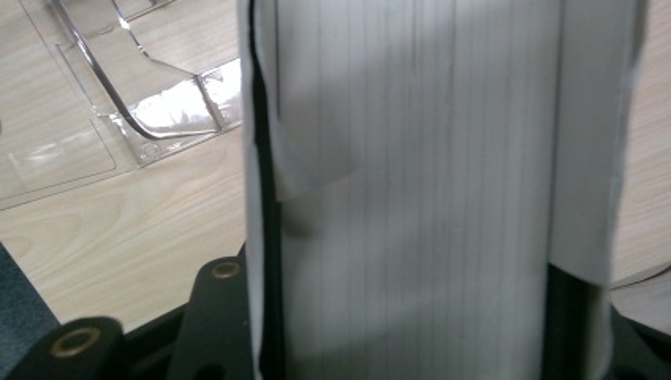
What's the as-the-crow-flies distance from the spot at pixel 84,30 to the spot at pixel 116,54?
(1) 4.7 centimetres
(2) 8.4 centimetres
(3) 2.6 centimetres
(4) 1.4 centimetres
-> 3
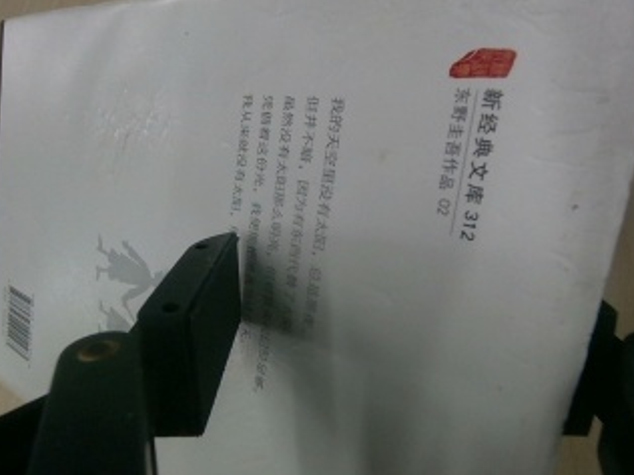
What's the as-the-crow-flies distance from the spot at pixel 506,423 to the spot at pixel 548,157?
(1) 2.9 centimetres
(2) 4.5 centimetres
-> 2
